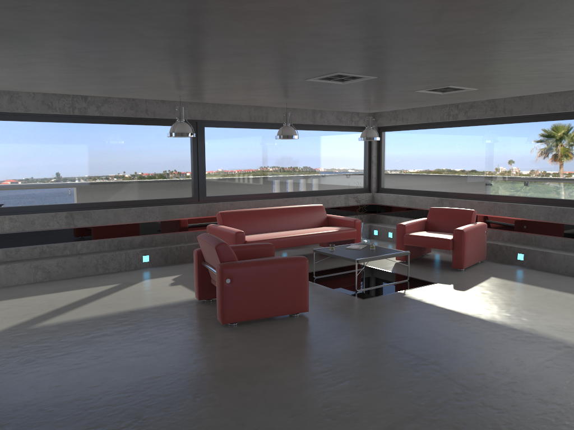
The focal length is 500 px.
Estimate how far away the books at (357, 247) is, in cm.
751.8
